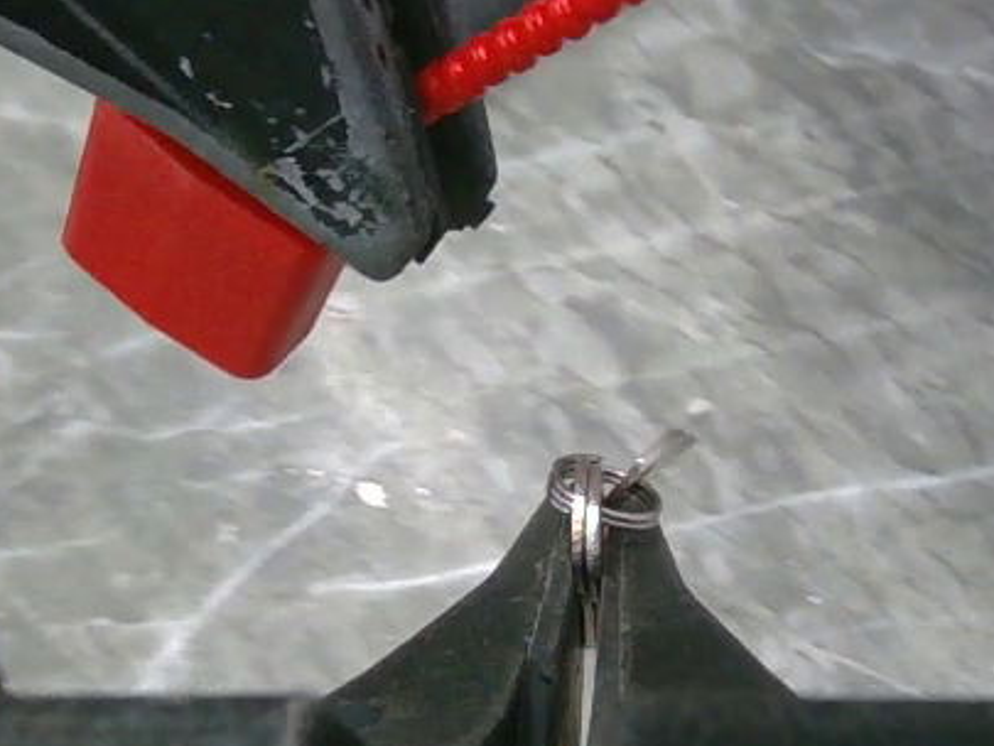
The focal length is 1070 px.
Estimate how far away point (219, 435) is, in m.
0.310
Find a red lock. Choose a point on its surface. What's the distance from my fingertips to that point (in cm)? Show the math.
Where the fingertips would meet: pixel (598, 519), depth ≈ 14.9 cm
Red lock: pixel (182, 244), depth ≈ 13.5 cm
Ahead = object depth - fingertip depth = 13.5 - 14.9 = -1.4 cm
Right of the fingertips ≈ -5.2 cm
Down from the fingertips ≈ -3.7 cm
Total distance = √(ahead² + right² + down²) = √((-1.4)² + (-5.2)² + (-3.7)²) = 6.5 cm
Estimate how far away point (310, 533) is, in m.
0.302
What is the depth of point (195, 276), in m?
0.137
